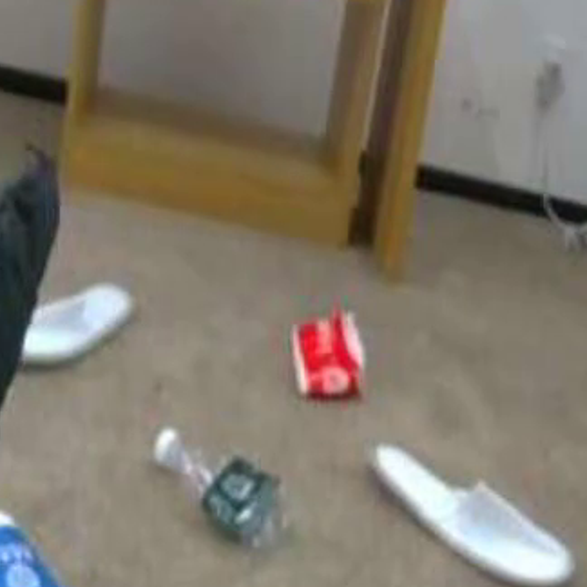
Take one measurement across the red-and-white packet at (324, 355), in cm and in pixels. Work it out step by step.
Real size ≈ 10.5 cm
Endpoints: (292, 358), (362, 353)
Size in pixels = √((362 - 292)² + (358 - 353)²) = 70 px
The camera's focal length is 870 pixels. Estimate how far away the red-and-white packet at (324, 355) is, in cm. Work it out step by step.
Distance = focal length · real size / size in pixels = 870 · 10.5 / 70 = 130.5 cm
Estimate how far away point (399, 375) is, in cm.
138.9
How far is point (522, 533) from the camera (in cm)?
103.2
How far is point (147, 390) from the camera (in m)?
1.169
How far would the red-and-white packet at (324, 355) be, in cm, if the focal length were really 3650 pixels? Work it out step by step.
Distance = focal length · real size / size in pixels = 3650 · 10.5 / 70 = 547.5 cm
